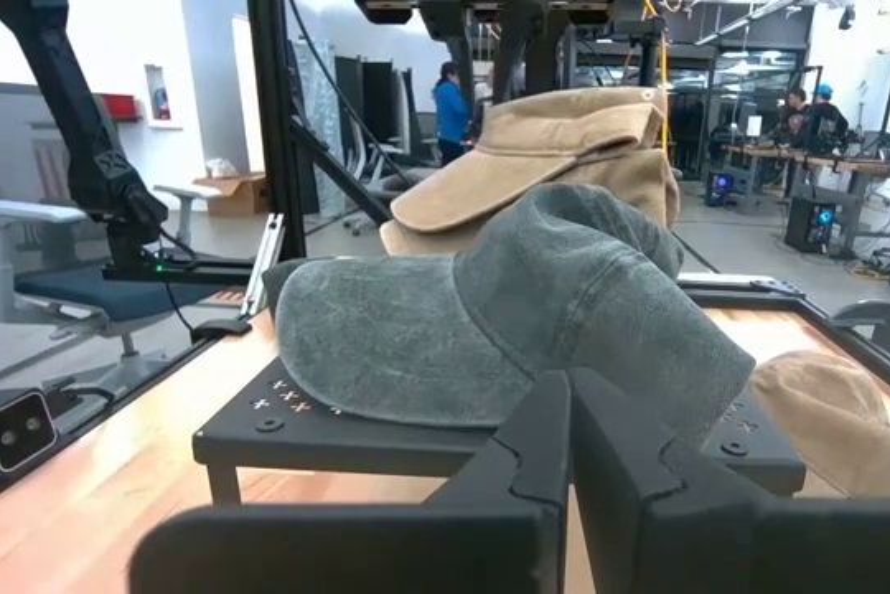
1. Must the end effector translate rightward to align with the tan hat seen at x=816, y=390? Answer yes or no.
Yes.
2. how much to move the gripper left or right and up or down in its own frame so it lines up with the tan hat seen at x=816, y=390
In gripper coordinates, pointing the fingers straight at the tan hat seen at x=816, y=390 calls for a shift of 20.9 cm right and 14.6 cm down.
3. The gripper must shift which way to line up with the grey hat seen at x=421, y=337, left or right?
Easy: left.
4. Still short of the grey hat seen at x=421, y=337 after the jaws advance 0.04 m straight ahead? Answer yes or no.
Yes.
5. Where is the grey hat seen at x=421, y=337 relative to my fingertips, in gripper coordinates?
It's 5.1 cm left, 3.3 cm down and 9.8 cm forward in the gripper's frame.
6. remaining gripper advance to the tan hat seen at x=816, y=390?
I'd say 25.2 cm.
